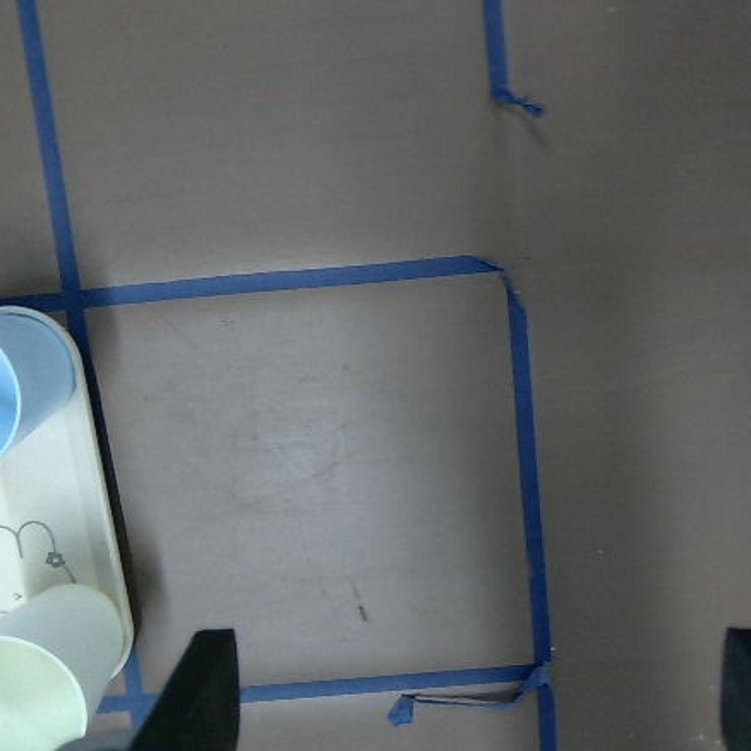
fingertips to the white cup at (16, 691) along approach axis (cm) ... 25.6
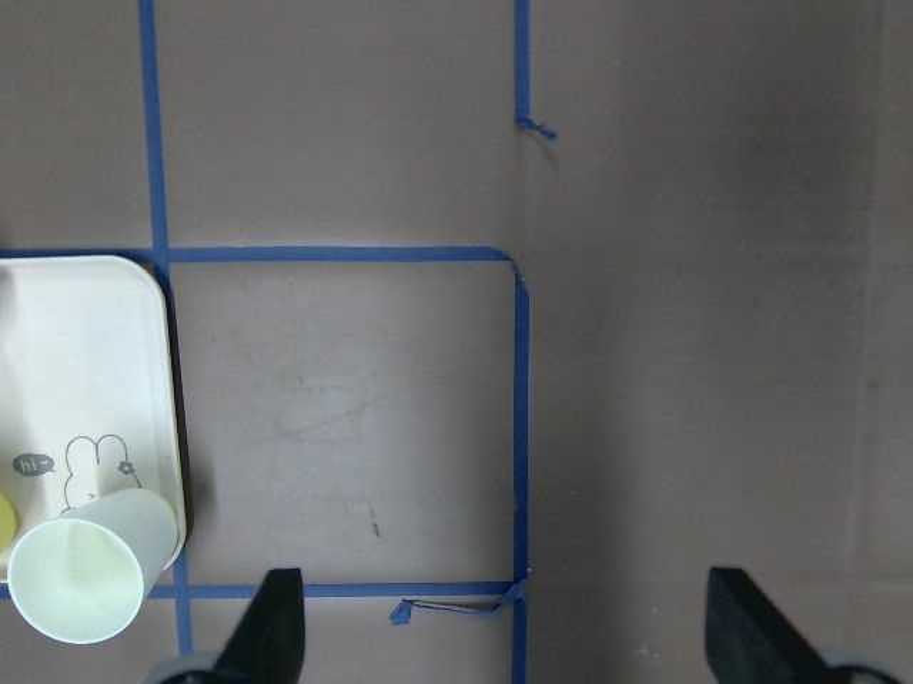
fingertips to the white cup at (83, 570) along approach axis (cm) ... 28.5
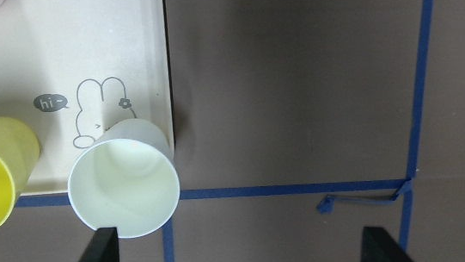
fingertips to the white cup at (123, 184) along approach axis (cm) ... 16.0
